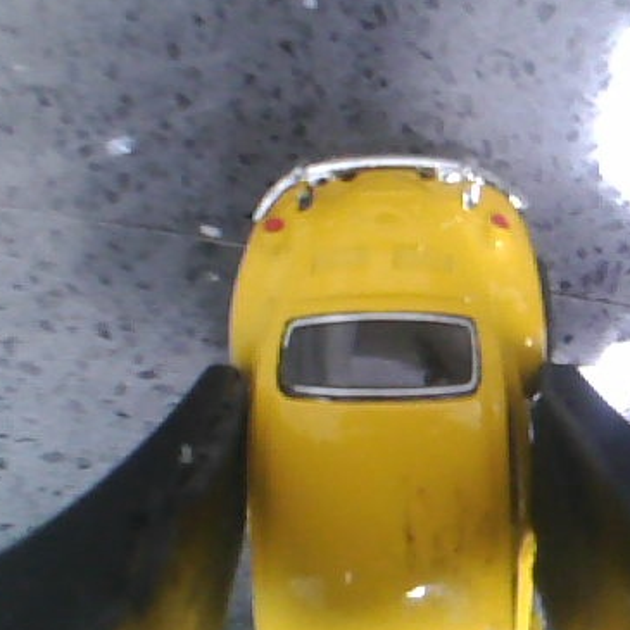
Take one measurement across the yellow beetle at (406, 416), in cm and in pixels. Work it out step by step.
Physical size ~ 3.3 cm
Opposite edges: (251, 416), (527, 416)
Apparent size = 527 - 251 = 276 px
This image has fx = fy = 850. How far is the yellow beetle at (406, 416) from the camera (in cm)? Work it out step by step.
Depth = focal length * physical size / apparent size = 850 * 3.3 / 276 = 10.2 cm
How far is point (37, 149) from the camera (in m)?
0.14
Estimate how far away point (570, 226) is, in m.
0.13
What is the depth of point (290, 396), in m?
0.10
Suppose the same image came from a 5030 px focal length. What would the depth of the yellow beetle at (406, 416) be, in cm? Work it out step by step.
Depth = focal length * physical size / apparent size = 5030 * 3.3 / 276 = 60.1 cm
